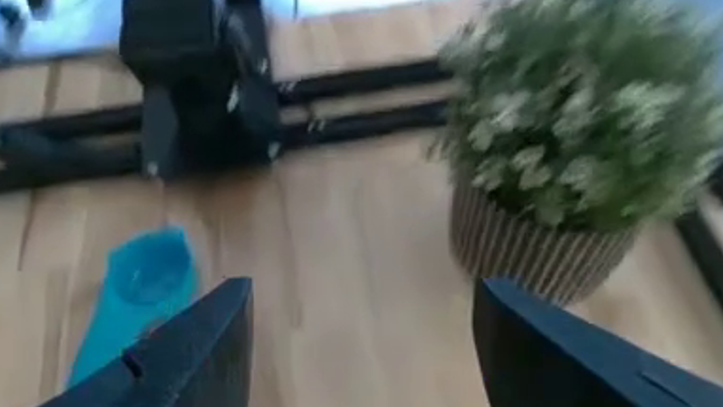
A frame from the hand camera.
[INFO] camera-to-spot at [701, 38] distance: 32.6 cm.
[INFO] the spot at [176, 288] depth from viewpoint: 45.2 cm.
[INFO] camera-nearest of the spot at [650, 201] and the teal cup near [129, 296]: The spot at [650, 201].
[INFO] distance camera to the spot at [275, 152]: 54.4 cm.
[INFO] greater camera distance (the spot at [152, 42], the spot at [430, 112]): The spot at [430, 112].
